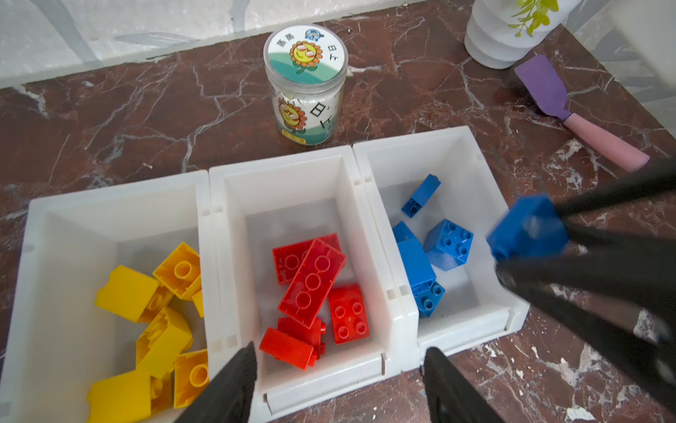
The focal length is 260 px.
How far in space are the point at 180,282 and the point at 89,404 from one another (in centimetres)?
9.4

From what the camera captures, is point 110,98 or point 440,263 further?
point 110,98

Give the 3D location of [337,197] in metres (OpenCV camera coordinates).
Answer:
(0.000, -0.013, 0.281)

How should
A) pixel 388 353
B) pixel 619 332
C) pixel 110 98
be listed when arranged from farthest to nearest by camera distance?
pixel 110 98 > pixel 388 353 > pixel 619 332

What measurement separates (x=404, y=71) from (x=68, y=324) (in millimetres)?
449

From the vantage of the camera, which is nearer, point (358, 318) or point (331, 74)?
point (358, 318)

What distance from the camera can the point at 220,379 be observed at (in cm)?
7.5

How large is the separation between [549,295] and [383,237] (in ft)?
0.340

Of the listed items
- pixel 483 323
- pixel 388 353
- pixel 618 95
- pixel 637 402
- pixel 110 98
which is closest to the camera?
pixel 388 353

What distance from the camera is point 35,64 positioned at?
33.1 centimetres

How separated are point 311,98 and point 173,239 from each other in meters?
0.191

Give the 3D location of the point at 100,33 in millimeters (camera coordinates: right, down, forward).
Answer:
(-309, -216, 336)

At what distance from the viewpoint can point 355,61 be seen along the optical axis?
38.4 centimetres

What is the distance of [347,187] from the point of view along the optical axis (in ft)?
0.739

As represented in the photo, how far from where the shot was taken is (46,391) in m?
0.158

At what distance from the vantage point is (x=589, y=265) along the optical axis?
3.84 inches

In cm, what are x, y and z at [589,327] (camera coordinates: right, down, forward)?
(11.0, 4.8, 11.1)

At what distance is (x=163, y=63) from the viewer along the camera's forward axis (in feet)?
1.128

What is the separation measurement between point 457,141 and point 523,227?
0.465 feet

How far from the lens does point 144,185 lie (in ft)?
0.645

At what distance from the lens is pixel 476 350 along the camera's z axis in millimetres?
251

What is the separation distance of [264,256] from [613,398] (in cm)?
36.9

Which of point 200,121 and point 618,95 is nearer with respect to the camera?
point 200,121
